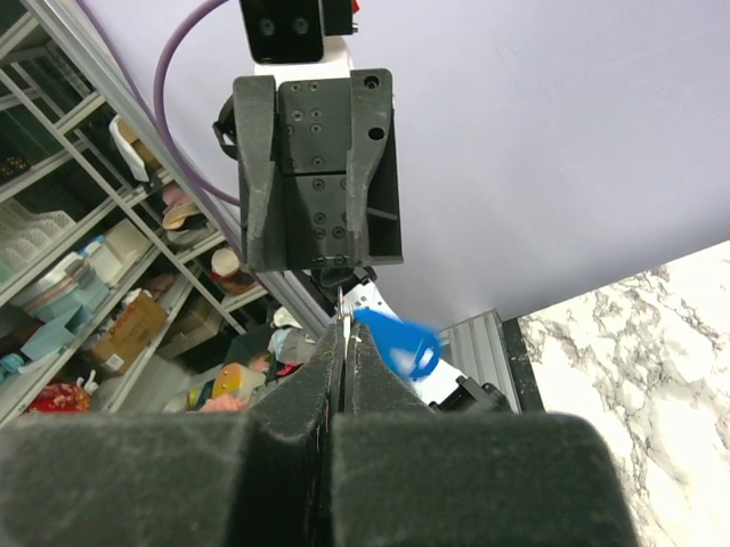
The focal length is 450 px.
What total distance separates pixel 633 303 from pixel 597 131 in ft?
0.858

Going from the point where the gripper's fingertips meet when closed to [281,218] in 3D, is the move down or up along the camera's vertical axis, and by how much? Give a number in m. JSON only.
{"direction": "up", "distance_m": 0.048}

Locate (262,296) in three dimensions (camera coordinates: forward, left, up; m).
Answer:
(2.675, 0.628, -0.124)

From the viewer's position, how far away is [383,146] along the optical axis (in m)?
0.209

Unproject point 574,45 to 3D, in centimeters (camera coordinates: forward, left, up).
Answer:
(56.1, -26.1, 29.3)

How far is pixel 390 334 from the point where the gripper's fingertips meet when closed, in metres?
0.421

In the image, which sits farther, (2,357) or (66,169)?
(66,169)

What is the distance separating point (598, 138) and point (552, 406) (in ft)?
1.251

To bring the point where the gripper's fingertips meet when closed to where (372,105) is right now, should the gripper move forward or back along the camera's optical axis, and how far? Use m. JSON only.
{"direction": "forward", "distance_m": 0.070}

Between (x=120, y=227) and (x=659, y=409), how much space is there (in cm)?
256.6

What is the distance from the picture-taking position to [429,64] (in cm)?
58.5

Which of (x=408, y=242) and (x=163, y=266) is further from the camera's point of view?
(x=163, y=266)

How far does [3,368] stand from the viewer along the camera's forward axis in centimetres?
187.3

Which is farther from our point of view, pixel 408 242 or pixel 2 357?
pixel 2 357

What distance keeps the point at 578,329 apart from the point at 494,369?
14.4 centimetres

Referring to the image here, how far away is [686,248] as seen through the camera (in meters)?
0.716

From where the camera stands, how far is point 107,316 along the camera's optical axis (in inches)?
84.88

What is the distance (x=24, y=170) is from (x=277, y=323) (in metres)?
1.407

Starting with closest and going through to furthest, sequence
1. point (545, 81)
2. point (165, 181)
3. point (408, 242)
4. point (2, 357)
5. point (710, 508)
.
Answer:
point (710, 508) < point (545, 81) < point (408, 242) < point (2, 357) < point (165, 181)

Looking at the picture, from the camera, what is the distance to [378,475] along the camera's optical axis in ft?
0.102

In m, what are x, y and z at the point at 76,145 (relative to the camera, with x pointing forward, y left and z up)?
(2.272, 1.494, 0.671)

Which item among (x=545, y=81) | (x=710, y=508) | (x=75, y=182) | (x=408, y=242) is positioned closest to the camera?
(x=710, y=508)

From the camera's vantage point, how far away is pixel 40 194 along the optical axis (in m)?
2.287

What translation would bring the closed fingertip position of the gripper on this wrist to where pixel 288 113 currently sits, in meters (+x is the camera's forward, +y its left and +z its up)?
(0.084, 0.036, 0.105)

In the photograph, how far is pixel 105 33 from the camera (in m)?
0.574

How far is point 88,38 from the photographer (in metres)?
0.569

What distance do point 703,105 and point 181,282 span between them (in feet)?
8.599
